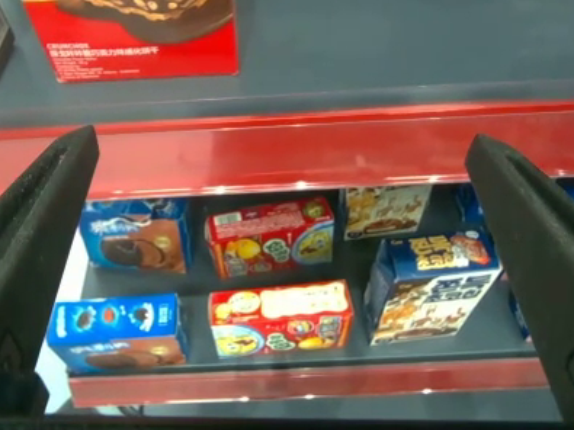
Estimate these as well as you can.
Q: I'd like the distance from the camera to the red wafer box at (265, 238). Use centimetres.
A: About 54.6 cm.
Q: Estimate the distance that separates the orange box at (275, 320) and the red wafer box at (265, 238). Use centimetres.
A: About 9.8 cm.
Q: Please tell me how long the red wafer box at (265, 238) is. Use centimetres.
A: About 14.1 cm.
